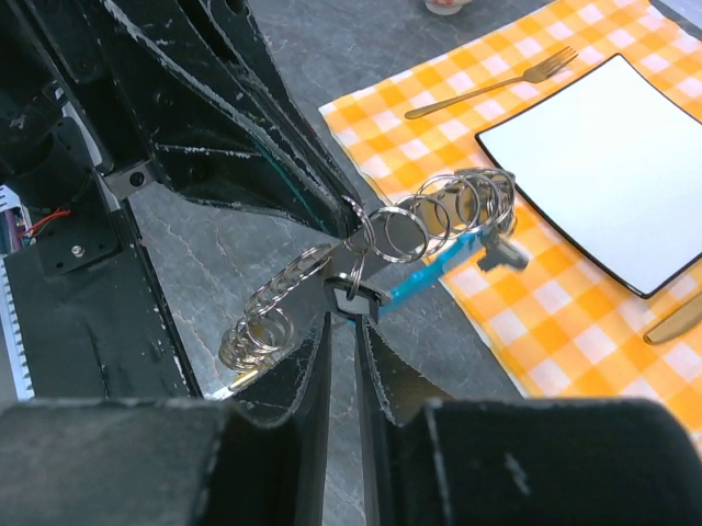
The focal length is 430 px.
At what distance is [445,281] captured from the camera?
0.38 meters

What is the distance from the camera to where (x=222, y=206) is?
16.4cm

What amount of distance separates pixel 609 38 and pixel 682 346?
1.252ft

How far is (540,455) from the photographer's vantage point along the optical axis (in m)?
0.03

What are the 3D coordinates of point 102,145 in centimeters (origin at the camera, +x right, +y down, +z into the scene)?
(-9.4, -4.5, 16.1)

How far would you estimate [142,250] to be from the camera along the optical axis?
411 millimetres

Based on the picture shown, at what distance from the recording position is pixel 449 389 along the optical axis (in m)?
0.09

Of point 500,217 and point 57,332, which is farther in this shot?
point 57,332

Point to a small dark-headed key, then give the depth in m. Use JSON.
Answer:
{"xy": [358, 297], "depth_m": 0.149}

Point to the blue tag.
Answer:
(436,271)

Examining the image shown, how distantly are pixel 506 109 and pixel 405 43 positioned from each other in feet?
0.52

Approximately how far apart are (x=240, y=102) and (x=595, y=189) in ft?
1.27

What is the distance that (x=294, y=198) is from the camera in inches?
5.63

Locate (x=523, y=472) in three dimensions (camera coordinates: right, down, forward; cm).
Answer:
(1.3, 1.6, 3.3)

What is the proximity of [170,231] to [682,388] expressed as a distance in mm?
467

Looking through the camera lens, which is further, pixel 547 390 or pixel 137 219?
pixel 137 219

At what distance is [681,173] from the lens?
41.2cm

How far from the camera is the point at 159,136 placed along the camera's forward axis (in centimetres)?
15.7
